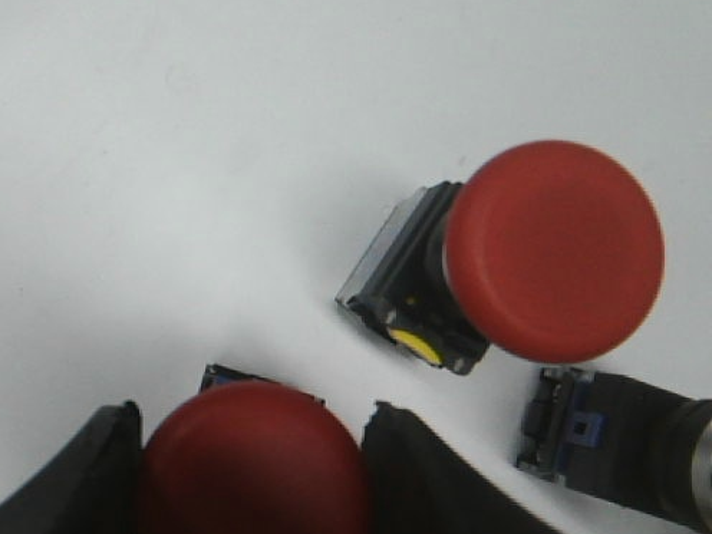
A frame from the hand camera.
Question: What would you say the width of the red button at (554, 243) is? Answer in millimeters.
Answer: 38 millimeters, roughly.

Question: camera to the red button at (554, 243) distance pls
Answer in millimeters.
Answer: Estimated at 119 millimeters.

